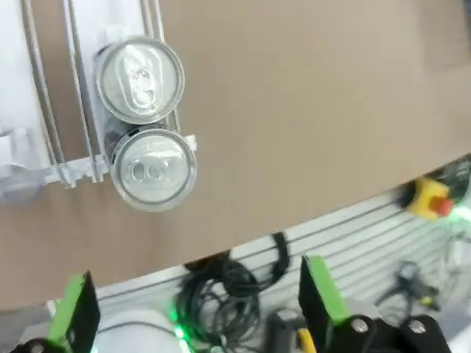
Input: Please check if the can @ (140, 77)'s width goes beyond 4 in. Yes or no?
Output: no
